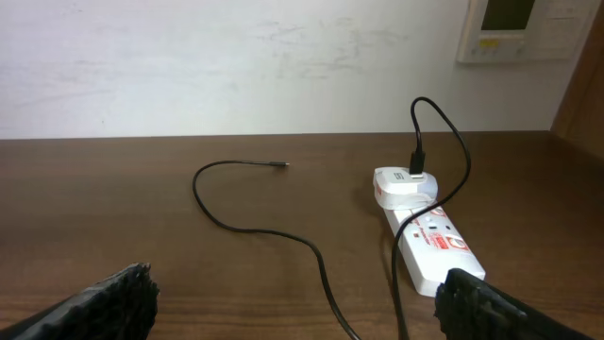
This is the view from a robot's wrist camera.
[INFO] lateral correction for the white adapter at (435,249): right
